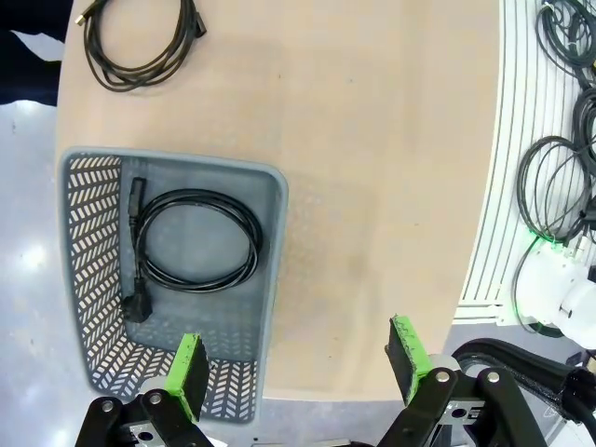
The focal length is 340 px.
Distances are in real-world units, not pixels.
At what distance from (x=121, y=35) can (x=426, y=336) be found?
0.603 metres

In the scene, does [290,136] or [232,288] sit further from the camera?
[232,288]

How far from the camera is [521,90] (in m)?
0.507

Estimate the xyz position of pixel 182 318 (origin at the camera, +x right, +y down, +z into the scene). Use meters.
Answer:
(-0.158, 0.129, 0.441)

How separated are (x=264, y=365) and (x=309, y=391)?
21.4 cm

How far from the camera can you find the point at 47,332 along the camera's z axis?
1.452 metres

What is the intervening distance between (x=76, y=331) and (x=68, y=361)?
1.731 meters

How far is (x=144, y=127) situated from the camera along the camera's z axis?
373mm

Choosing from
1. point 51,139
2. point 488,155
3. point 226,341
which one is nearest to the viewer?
point 488,155

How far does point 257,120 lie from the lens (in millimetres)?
377

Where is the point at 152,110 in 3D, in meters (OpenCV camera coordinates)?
(-0.176, -0.142, 0.368)

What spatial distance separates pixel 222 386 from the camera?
15.94 inches

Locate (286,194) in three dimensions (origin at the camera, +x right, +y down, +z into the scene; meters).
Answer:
(-0.008, -0.027, 0.276)

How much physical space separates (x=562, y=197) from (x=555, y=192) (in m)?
0.027

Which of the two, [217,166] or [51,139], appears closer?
[217,166]

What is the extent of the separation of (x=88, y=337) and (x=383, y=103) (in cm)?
45.5

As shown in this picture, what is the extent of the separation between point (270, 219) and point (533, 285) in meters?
0.564

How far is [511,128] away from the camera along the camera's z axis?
52.9 centimetres

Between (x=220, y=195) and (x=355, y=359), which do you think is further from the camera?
(x=355, y=359)

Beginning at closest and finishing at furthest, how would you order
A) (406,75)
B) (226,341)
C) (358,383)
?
(406,75) < (226,341) < (358,383)

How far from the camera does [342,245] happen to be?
0.423 metres

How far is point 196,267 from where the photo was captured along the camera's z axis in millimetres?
421

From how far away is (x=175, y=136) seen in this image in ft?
1.241
